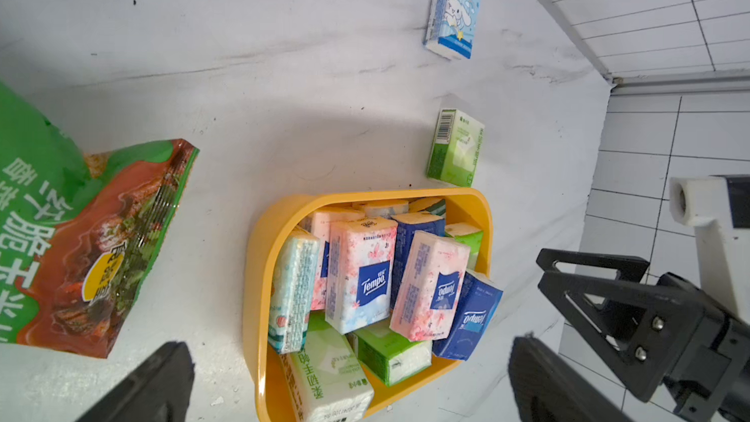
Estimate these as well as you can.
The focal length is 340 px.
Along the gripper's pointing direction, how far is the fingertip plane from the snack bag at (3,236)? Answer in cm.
About 4.6 cm.
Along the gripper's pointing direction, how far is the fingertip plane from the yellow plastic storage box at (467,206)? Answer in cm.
About 22.0 cm.
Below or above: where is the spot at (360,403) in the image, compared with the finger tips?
The spot at (360,403) appears below the finger tips in the image.
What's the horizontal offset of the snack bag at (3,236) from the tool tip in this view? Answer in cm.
For the snack bag at (3,236): 13.5 cm to the left.
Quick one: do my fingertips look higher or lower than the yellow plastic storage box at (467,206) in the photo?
In the photo, the fingertips appear lower than the yellow plastic storage box at (467,206).
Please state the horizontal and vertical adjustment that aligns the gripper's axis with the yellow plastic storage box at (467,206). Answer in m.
The in-plane displacement from the gripper axis to the yellow plastic storage box at (467,206) amounts to 0.124 m to the right and 0.102 m down.
